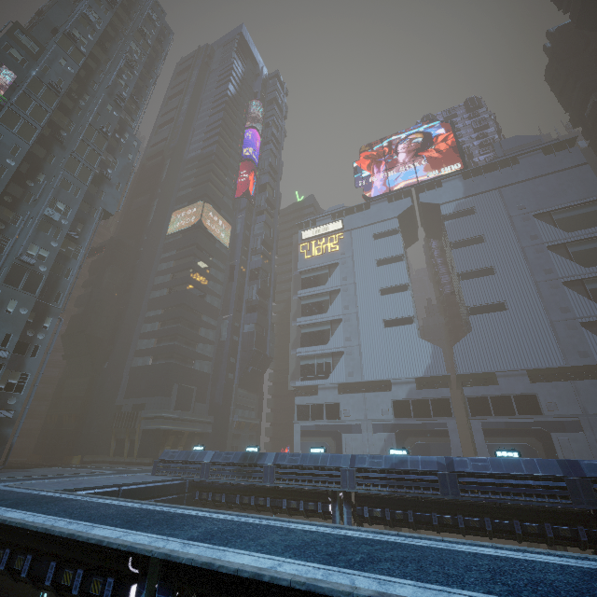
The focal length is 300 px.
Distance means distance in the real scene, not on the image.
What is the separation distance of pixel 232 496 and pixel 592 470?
73.7 ft

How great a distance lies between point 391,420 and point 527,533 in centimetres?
2794

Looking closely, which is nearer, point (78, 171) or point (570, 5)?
point (78, 171)

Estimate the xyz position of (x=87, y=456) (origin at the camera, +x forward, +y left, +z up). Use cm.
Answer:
(3947, 2794, -2091)

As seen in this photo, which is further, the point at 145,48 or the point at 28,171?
the point at 145,48

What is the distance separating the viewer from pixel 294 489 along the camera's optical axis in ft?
76.0

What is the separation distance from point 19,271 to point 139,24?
46.5m

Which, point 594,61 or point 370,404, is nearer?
point 370,404

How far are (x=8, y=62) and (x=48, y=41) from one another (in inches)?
367

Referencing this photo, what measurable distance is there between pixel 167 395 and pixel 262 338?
19.4 metres

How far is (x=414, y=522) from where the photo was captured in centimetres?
1781

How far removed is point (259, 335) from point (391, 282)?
83.9 feet

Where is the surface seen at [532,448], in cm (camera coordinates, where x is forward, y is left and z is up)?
(3547, -2777, -1779)

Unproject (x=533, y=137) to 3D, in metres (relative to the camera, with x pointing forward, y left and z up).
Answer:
(55.00, -43.23, 29.65)

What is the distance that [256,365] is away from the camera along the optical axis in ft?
178

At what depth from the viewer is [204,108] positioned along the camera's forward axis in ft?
249

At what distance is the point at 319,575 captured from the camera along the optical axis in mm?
6102

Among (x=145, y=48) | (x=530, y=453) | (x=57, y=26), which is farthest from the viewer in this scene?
(x=145, y=48)

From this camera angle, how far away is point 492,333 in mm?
42062

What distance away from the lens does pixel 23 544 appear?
9.98 m

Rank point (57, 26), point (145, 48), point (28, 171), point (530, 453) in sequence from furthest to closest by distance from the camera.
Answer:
point (145, 48) > point (57, 26) > point (530, 453) > point (28, 171)

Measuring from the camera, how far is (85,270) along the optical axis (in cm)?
6981

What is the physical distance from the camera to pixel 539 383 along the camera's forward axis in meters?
37.6
